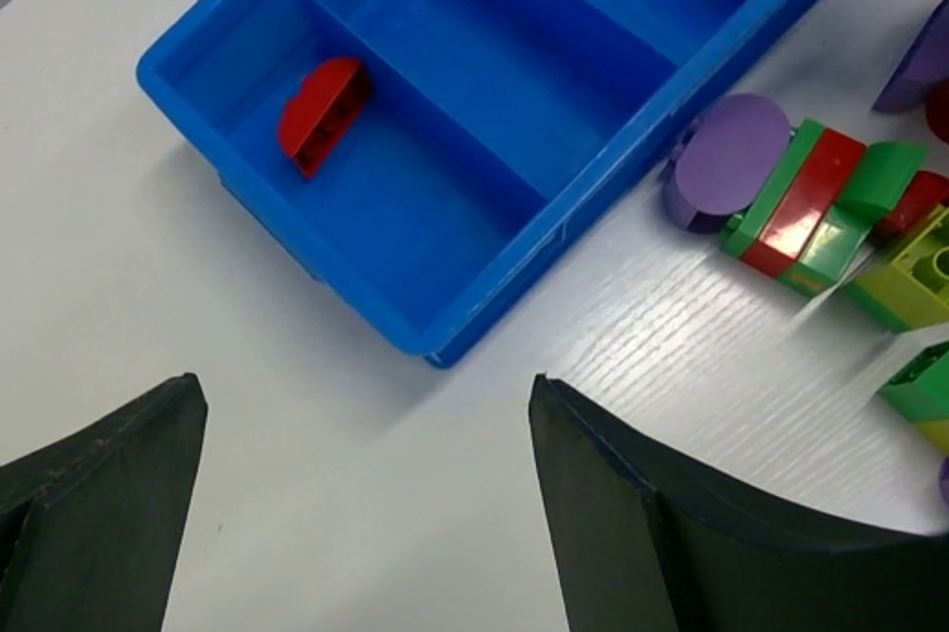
**Question:** How far should the jaws open to grab the green brick near <839, 237>? Answer in millimetres. Roughly is fine. Use a full sentence.
**Answer:** The physical width of the green brick near <839, 237> comes out to 19 millimetres.

**Question:** How big is the green brick near <839, 237> along its longest side? Answer in millimetres. Roughly is fine. Use a full sentence.
**Answer:** At full length, the green brick near <839, 237> measures close to 40 millimetres.

**Question:** How far from the camera would you say the green lego near <742, 230> is? Answer in millimetres. Roughly is fine. Use a full sentence.
**Answer:** The camera is separated from the green lego near <742, 230> by 321 millimetres.

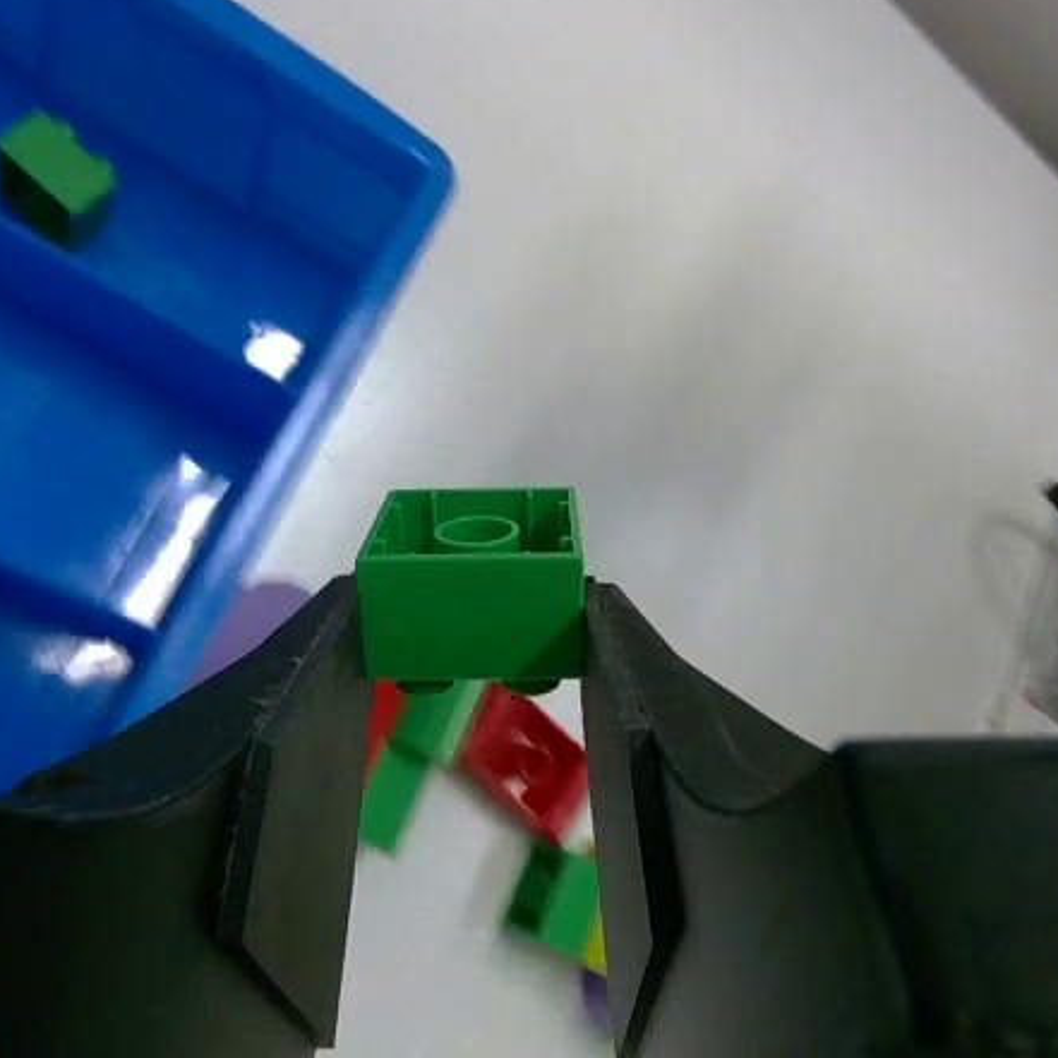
**Question:** How far should the jaws open to grab the green lego near <471, 576>? Answer in millimetres. Roughly is fine. Use a full sentence.
**Answer:** The physical width of the green lego near <471, 576> comes out to 32 millimetres.

**Question:** How far from the camera would you say the green brick near <397, 783> is? Answer in millimetres. Roughly is fine. Use a full sentence.
**Answer:** The camera is separated from the green brick near <397, 783> by 303 millimetres.

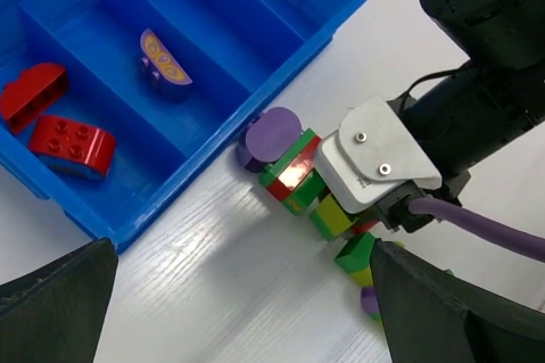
**Question:** How far should the jaws open to grab the red lego near <76, 149>? Answer in millimetres. Roughly is fine. Use a full sentence.
**Answer:** The physical width of the red lego near <76, 149> comes out to 40 millimetres.

**Question:** How far from the camera would you say the green brick near <273, 172> is? Answer in millimetres. Roughly is fine. Use a full sentence.
**Answer:** The camera is separated from the green brick near <273, 172> by 396 millimetres.

